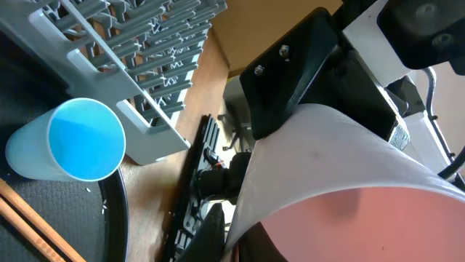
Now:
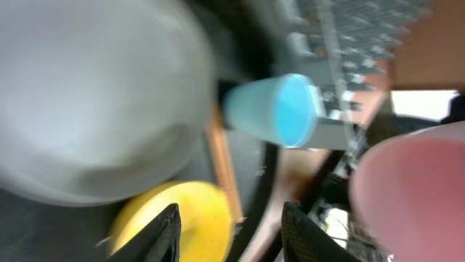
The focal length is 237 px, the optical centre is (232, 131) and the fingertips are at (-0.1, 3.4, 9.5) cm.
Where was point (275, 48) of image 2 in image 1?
[57, 72]
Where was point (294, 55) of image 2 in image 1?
[80, 75]
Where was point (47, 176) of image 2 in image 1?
out of view
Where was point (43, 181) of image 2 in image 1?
out of view
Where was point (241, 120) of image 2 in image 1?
[32, 168]
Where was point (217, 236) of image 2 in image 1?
out of view
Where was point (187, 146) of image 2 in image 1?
out of view
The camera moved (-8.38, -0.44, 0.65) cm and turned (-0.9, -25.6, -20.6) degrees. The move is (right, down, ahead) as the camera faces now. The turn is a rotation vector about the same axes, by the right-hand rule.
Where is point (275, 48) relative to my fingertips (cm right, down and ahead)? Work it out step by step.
Match in image 1: (57, 72)
Lens distortion: small
Corrected for the turn = (57, 72) rotated by (0.9, 25.6, 20.6) degrees = (210, 47)
Disparity in x = 210 - 275 = -65 px
Pixels from centre = 210 - 232 = -22 px
Depth = (focal length * move right - pixels from centre * move ahead) / disparity = (237 * (-8.38) - (-22) * 0.65) / (-65) = (-1986.06 - (-14.3)) / (-65) = -1971.76 / (-65) = 30.3 cm
Right of the camera = (x - centre x) * depth / focal length = (275 - 232) * 30.3 / 237 = 5.5 cm
Down from the camera = (y - centre y) * depth / focal length = (48 - 131) * 30.3 / 237 = -10.6 cm
From the fingertips = (right, down, depth) - fingertips = (5.5, -10.6, 30.3) - (-0.1, 3.4, 9.5) = (5.6, -14.0, 20.8) cm
Is that point where the fingertips would close? no
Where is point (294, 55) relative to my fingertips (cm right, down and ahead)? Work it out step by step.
Match in image 1: (80, 75)
Lens distortion: small
Corrected for the turn = (80, 75) rotated by (0.9, 25.6, 20.6) degrees = (225, 53)
Disparity in x = 225 - 294 = -69 px
Pixels from centre = 225 - 232 = -7 px
Depth = (focal length * move right - pixels from centre * move ahead) / disparity = (237 * (-8.38) - (-7) * 0.65) / (-69) = (-1986.06 - (-4.55)) / (-69) = -1981.51 / (-69) = 28.7 cm
Right of the camera = (x - centre x) * depth / focal length = (294 - 232) * 28.7 / 237 = 7.5 cm
Down from the camera = (y - centre y) * depth / focal length = (55 - 131) * 28.7 / 237 = -9.2 cm
From the fingertips = (right, down, depth) - fingertips = (7.5, -9.2, 28.7) - (-0.1, 3.4, 9.5) = (7.6, -12.6, 19.2) cm
Is that point where the fingertips would close? no
